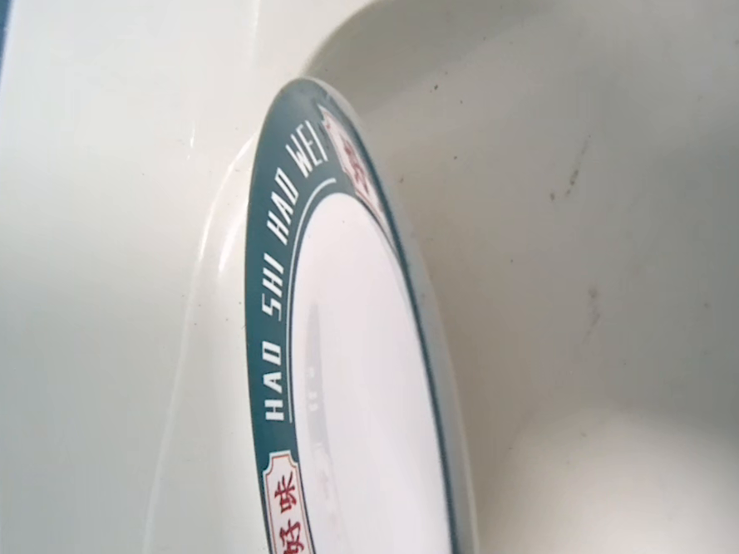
how much farther pixel <35, 299> is than pixel <632, 343>: 12 centimetres
proximity winner pixel <661, 20> vs pixel <571, 517>: pixel <661, 20>
sensor-to-pixel <575, 545> distance: 11 centimetres
sensor-to-pixel <168, 348> distance: 24 centimetres
